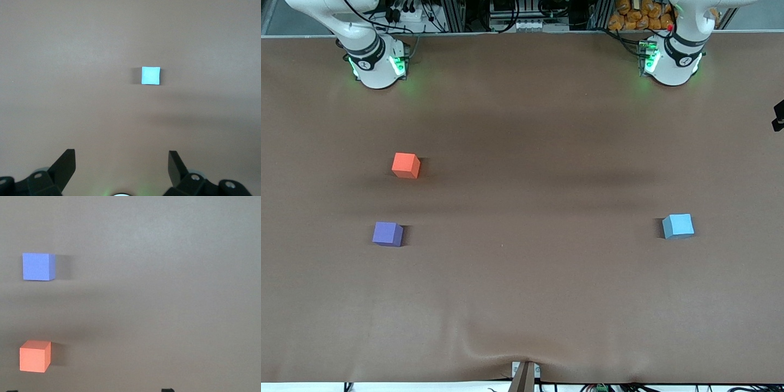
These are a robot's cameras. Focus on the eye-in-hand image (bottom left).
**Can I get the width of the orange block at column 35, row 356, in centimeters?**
roughly 8.2 cm

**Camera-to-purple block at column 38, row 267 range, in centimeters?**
roughly 53.7 cm

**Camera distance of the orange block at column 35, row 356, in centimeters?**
roughly 58.1 cm

